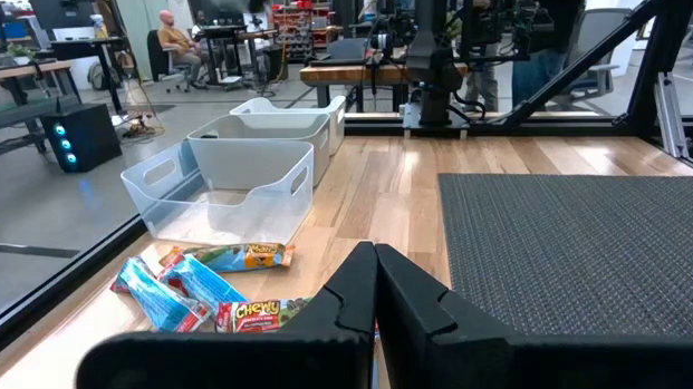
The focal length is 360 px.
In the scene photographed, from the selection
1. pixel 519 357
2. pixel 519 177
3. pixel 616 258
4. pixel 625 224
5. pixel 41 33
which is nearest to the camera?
pixel 519 357

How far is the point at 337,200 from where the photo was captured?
1.640 feet

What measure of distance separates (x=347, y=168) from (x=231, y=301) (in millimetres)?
342

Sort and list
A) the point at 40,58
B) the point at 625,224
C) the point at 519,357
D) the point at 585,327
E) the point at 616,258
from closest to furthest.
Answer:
1. the point at 519,357
2. the point at 585,327
3. the point at 616,258
4. the point at 625,224
5. the point at 40,58

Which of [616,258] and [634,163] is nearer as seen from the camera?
[616,258]

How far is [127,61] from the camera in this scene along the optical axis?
4.198 m

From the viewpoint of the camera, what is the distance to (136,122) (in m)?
3.662

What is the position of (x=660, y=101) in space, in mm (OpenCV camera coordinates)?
(505, -149, 577)

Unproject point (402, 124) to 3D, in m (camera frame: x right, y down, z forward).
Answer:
(0.115, -0.145, 0.748)

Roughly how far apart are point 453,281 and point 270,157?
0.985 ft

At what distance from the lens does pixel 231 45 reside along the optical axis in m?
4.774

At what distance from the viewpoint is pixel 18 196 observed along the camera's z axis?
2.555 meters

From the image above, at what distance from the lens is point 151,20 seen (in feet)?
14.635

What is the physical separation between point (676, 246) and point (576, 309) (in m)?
0.161

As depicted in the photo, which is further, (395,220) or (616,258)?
(395,220)

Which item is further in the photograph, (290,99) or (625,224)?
(290,99)

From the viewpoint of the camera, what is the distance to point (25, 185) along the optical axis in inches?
108.13

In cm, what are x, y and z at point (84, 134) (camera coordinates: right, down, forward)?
(-203.7, -46.8, 278.4)

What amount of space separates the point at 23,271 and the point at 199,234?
6.420ft

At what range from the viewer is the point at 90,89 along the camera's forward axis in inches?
148.34

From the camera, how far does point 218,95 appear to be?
4841 millimetres

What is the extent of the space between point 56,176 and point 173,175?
10.304 ft

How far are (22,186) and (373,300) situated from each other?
362.9cm
